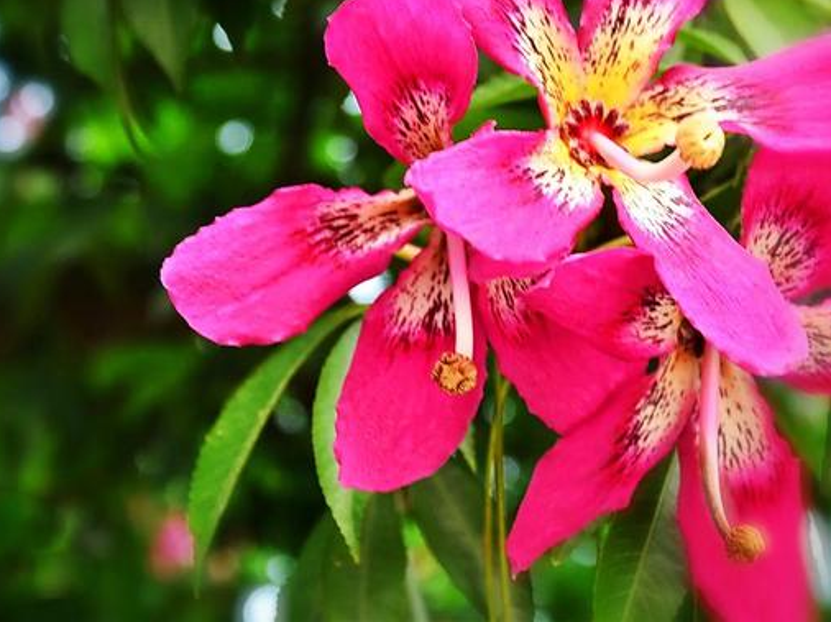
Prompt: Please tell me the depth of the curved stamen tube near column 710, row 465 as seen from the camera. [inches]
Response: 19

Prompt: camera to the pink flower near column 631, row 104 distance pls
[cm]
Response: 52

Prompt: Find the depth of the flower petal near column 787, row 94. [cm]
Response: 50

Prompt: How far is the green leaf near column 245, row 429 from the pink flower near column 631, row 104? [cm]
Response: 12

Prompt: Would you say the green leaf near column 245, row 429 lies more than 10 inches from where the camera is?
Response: yes

